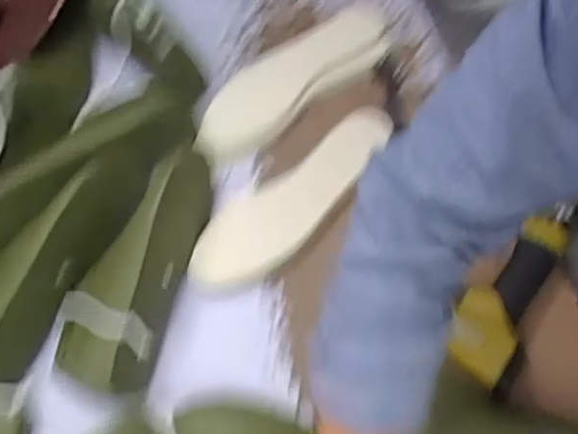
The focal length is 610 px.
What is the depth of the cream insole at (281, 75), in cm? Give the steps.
Opposite edges: (198, 149), (384, 16)
Actual size ≈ 26.0 cm
Apparent size = sqrt((384 - 198)^2 + (149 - 16)^2) = 229 px
Distance from the camera = focal length * actual size / apparent size = 610 * 26.0 / 229 = 69.3 cm
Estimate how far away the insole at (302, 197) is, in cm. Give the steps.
Opposite edges: (188, 276), (392, 128)
Actual size ≈ 26.4 cm
Apparent size = sqrt((392 - 188)^2 + (276 - 128)^2) = 252 px
Distance from the camera = focal length * actual size / apparent size = 610 * 26.4 / 252 = 63.9 cm
